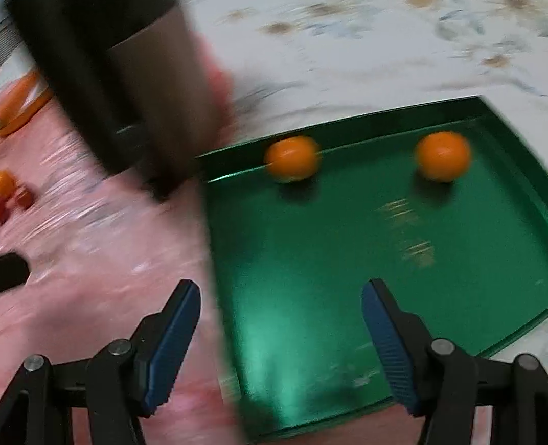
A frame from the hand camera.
the tall dark appliance at column 121, row 64 depth (from camera) - 7.1 inches
the spot at pixel column 89, row 185 rearward offset from the spot at pixel column 97, row 289 - 3.0 inches
dist the green tray at column 316, row 268 to the tall dark appliance at column 121, row 64 - 7.9 inches
the green tray at column 316, row 268 depth - 8.7 inches
nearest pick (the spot at pixel column 149, row 276, the spot at pixel column 72, row 127) - the spot at pixel column 72, row 127
the spot at pixel column 226, row 414 z-depth - 6.6 inches
